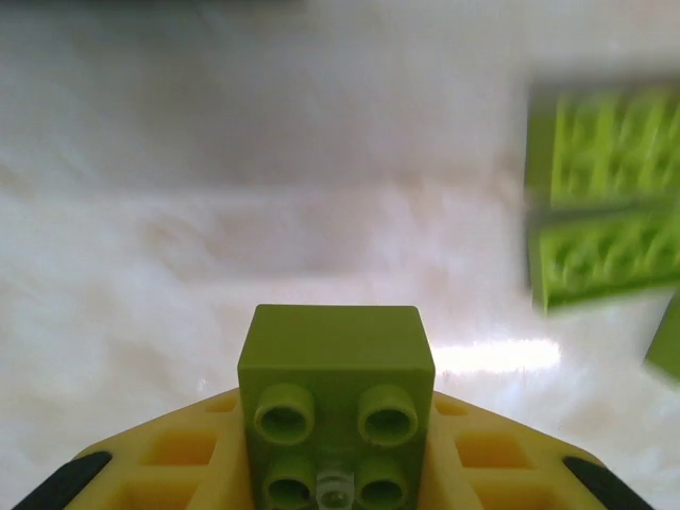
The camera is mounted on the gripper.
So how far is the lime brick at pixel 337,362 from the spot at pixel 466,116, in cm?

11.8

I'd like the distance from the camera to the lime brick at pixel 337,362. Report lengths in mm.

68

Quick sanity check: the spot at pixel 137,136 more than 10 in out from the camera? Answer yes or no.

no

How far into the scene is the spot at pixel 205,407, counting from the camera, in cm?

8.0

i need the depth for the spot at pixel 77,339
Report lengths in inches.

6.6

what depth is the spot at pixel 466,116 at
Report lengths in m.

0.151

